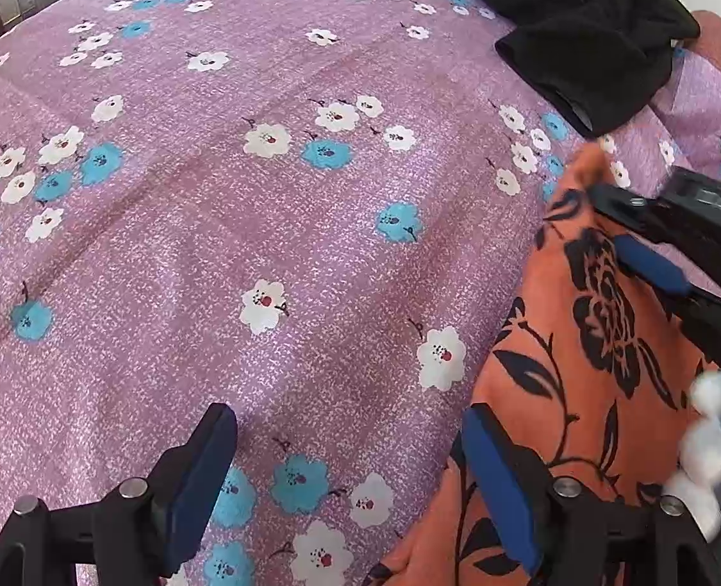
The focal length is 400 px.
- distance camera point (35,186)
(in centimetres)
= 13.5
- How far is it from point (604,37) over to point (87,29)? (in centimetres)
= 42.9
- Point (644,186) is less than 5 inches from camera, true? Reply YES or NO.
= NO
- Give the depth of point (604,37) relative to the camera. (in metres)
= 0.249
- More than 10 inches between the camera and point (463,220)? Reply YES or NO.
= NO
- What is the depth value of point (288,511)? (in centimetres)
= 11.5
